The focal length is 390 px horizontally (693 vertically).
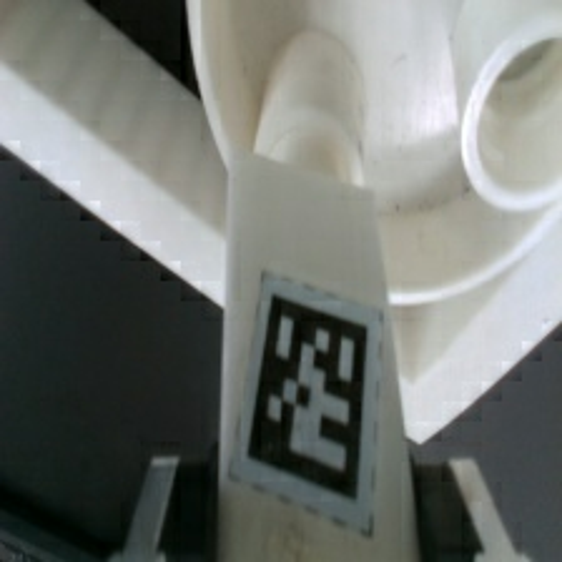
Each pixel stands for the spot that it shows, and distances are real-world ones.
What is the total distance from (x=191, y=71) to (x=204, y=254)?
0.037 m

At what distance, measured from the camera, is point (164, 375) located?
0.743 ft

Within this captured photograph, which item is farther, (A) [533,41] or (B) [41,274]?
(B) [41,274]

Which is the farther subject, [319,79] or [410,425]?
[410,425]

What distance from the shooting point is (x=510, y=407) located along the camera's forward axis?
189mm

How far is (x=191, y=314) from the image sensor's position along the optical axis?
198 mm

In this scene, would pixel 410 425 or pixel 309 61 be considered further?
pixel 410 425

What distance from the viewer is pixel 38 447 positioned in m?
0.301

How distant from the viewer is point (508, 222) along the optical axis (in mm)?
113

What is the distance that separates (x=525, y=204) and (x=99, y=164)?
0.120 m

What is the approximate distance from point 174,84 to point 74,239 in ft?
0.278

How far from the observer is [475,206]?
12.3 centimetres

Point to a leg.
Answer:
[307,277]

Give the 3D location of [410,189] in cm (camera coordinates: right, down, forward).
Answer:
(4.2, -1.7, 13.4)

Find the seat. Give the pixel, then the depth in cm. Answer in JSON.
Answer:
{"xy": [402, 239], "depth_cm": 13.6}

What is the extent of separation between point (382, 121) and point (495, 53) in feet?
0.142

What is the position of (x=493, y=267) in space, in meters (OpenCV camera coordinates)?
(0.060, -0.002, 0.115)

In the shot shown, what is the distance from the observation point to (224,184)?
129 mm

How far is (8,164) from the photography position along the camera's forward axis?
0.561 ft
